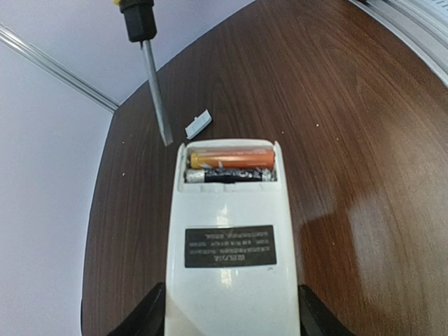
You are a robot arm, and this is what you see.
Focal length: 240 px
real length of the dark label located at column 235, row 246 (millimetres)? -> Estimated 36 mm.
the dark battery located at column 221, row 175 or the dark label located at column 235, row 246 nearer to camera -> That's the dark label.
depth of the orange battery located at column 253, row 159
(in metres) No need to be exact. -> 0.12 m from the camera.
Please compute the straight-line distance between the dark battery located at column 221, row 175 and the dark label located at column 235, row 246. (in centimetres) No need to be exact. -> The distance is about 4 cm.
